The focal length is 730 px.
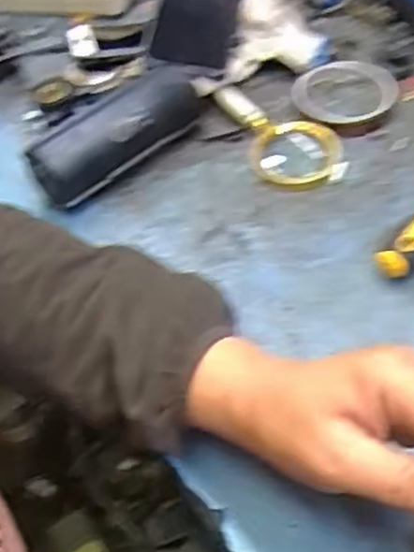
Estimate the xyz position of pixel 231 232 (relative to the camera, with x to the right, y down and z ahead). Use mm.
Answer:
(19, -34, 569)

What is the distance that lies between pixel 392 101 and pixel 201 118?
0.171m

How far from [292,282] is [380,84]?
24.0cm

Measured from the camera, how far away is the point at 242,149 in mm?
628

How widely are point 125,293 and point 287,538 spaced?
0.168m

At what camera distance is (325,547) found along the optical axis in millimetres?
404

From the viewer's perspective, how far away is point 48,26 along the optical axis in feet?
2.492

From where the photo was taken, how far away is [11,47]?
692 mm

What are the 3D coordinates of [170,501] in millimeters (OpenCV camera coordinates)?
(-62, 391, 1261)

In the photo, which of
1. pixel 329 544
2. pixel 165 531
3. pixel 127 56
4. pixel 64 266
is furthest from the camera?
pixel 165 531

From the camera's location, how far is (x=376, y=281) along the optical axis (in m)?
0.527

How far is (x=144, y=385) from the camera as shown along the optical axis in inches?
15.75

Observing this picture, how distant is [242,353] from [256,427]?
49mm

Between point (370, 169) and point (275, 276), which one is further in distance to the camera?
point (370, 169)

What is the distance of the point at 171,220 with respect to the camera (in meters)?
0.584

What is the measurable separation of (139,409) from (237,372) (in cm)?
5.8

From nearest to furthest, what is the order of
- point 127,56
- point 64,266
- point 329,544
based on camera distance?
1. point 329,544
2. point 64,266
3. point 127,56

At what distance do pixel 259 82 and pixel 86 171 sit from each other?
20.7cm

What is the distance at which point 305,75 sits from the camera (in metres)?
0.681

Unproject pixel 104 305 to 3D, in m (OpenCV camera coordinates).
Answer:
(-0.059, 0.017, 0.426)

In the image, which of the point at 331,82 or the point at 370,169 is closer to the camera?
the point at 370,169

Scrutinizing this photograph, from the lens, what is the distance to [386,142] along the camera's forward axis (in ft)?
2.030

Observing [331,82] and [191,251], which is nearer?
[191,251]
